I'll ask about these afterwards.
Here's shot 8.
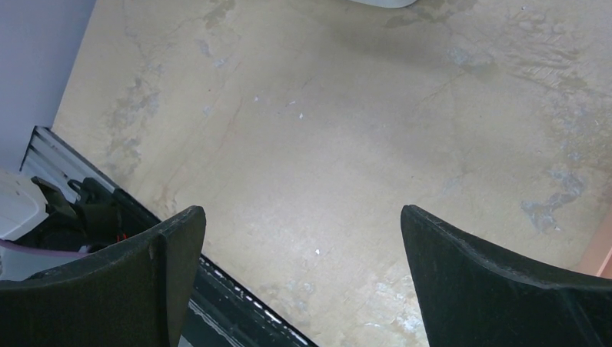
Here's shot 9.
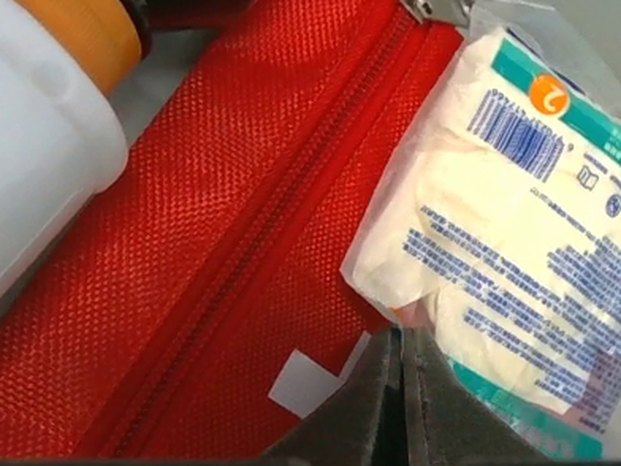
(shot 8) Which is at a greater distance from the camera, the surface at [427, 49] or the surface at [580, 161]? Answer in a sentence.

The surface at [427, 49], it's more distant.

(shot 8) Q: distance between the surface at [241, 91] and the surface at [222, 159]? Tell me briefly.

9.7 cm

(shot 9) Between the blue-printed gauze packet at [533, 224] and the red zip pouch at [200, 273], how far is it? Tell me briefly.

roughly 7.3 cm

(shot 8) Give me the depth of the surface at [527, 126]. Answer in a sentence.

I'd estimate 31.5 cm.

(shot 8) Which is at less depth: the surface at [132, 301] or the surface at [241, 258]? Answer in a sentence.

The surface at [132, 301] is closest.

